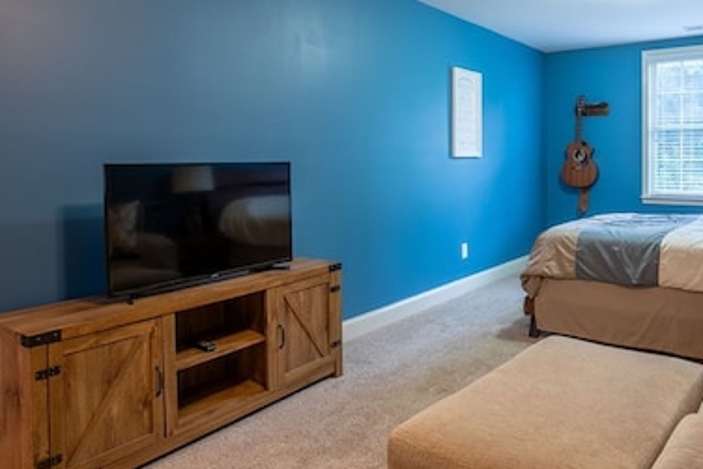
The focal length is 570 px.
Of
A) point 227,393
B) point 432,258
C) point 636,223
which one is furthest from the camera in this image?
point 432,258

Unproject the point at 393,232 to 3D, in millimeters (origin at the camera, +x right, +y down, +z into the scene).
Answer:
(323, -22, 4113)

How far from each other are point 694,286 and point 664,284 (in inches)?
6.5

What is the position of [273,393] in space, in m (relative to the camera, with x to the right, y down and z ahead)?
(-0.35, 0.75, 2.93)

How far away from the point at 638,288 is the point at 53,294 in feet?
9.84

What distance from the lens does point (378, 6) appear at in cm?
383

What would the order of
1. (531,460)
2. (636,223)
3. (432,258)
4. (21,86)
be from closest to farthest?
(531,460) < (21,86) < (636,223) < (432,258)

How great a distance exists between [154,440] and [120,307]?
549mm

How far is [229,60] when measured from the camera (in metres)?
3.05

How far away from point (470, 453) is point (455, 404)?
0.23 metres

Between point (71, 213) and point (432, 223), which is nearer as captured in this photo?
point (71, 213)

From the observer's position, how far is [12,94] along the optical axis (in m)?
2.40

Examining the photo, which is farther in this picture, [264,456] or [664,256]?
[664,256]

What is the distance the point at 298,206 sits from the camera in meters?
3.47

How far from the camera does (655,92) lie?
527cm

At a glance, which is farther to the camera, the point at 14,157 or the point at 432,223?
the point at 432,223

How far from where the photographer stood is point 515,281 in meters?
5.29

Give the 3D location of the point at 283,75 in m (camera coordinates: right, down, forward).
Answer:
(-0.38, -0.93, 3.30)

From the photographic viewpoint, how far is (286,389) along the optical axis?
9.82 ft

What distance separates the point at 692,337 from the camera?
10.1 feet

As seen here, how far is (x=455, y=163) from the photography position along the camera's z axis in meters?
4.68

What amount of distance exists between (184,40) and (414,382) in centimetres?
211

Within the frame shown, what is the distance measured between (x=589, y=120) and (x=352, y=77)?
3288 millimetres
